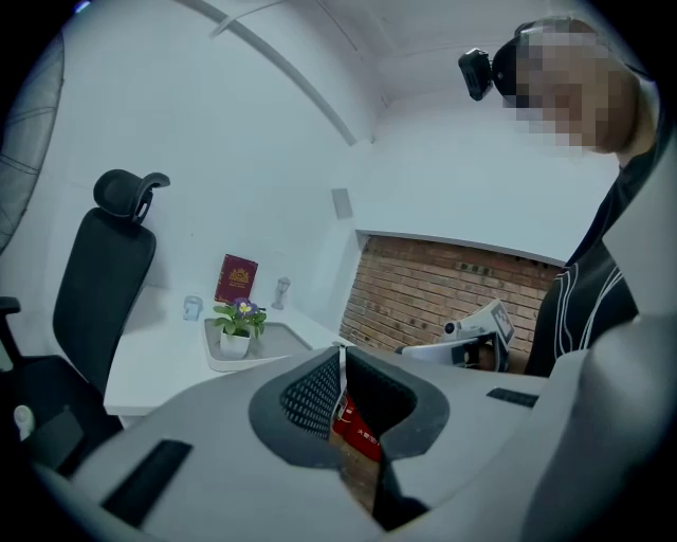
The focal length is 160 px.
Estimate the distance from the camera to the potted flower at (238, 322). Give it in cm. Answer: 30
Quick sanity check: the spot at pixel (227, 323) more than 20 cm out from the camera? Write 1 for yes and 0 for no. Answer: 1
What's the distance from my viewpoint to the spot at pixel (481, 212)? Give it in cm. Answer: 68
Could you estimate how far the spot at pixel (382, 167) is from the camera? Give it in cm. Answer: 111
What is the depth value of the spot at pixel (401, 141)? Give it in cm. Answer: 106
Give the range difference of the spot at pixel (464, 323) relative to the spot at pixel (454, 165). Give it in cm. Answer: -61
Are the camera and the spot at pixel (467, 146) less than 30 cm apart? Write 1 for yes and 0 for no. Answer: 0
